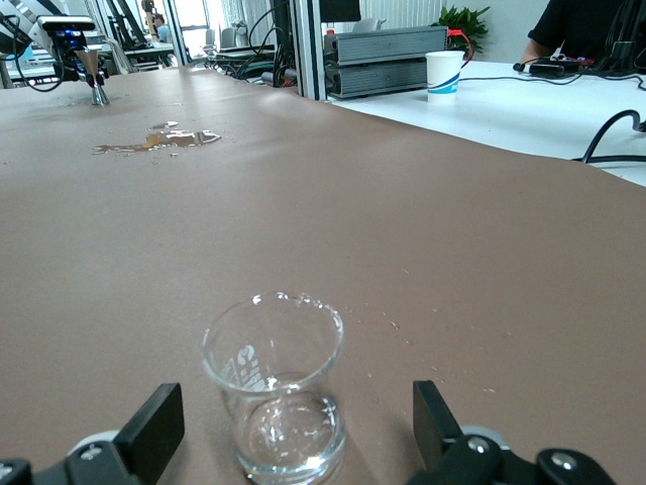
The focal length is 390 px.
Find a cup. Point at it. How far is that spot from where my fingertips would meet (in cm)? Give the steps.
Where the fingertips would meet: at (299, 386), depth ≈ 16.4 cm
Cup: at (442, 65), depth ≈ 69.4 cm
Forward = object depth - fingertip depth = 69.4 - 16.4 = 53.0 cm
Right of the fingertips ≈ 22.0 cm
Down from the fingertips ≈ -37.9 cm
Total distance = √(forward² + right² + down²) = √(53.0² + 22.0² + (-37.9)²) = 68.8 cm
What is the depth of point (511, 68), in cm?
106.2
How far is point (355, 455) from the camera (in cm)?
15.4
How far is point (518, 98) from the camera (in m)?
0.725
